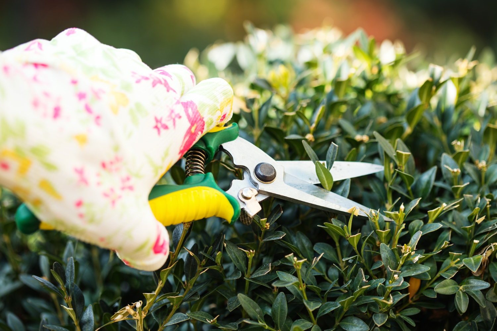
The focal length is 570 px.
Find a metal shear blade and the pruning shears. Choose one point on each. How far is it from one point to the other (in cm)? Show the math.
Metal shear blade: pixel (280, 183), depth ~ 31.5 cm
Pruning shears: pixel (241, 190), depth ~ 30.6 cm
Difference across the image ~ 2.2 cm
Depth difference = 31.5 - 30.6 = 0.9 cm
Straight-line distance = sqrt(difference across the image**2 + depth difference**2) = sqrt(2.2**2 + 0.9**2) = 2.4 cm
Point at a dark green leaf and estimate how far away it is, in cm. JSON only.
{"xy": [69, 275], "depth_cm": 32.5}
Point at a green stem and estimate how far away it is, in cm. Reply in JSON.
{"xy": [169, 268], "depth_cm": 30.2}
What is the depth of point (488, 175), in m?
0.359
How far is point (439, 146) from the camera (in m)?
0.390
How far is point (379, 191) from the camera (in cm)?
35.1
